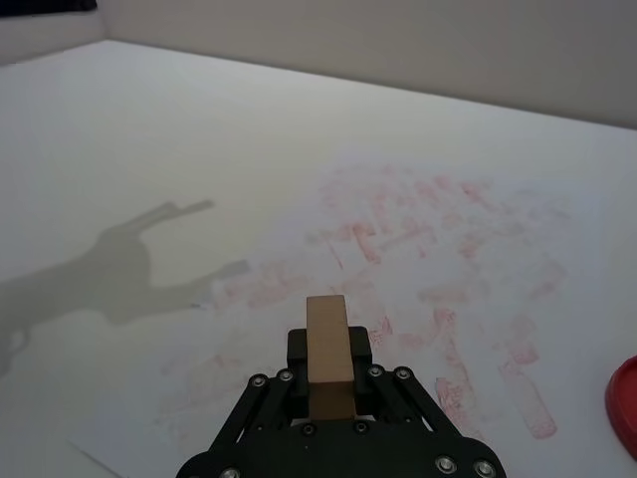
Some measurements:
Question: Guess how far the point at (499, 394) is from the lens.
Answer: 180mm

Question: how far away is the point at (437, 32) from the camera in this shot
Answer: 408mm

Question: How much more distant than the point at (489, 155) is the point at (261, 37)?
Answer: 197mm

